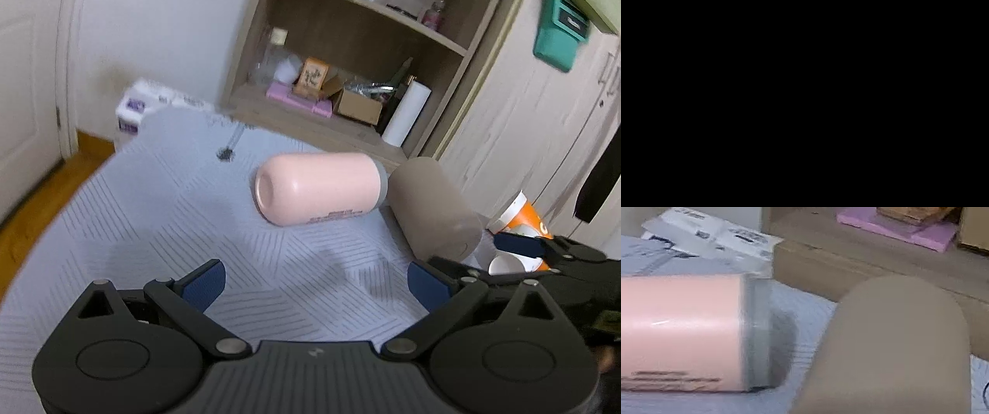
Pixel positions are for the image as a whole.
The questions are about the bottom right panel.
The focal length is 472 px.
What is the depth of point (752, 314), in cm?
21.6
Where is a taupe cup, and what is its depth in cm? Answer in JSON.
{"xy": [885, 402], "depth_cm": 15.9}
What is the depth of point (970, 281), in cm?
58.6
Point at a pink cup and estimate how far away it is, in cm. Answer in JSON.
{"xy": [667, 332], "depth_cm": 21.1}
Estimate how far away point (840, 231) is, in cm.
66.2
